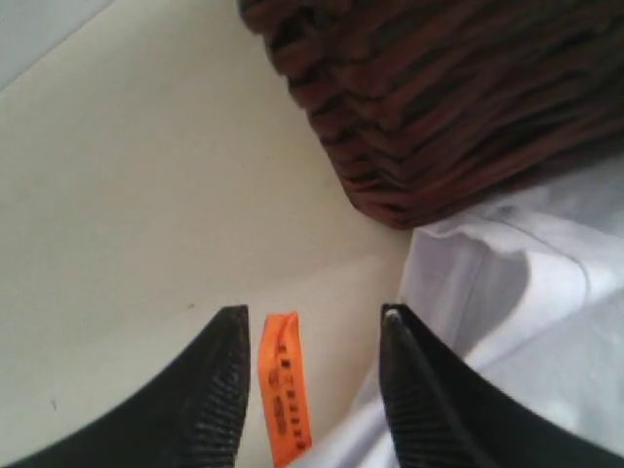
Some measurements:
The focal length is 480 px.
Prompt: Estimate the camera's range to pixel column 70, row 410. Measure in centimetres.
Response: 23.0 centimetres

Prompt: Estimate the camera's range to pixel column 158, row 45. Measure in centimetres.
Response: 29.9 centimetres

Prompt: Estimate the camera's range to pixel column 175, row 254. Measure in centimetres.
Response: 23.9 centimetres

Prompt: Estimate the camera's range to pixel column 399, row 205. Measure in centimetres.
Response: 16.3 centimetres

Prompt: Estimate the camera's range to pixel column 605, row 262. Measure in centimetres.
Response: 14.1 centimetres

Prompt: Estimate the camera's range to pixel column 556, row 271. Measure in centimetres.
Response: 13.2 centimetres

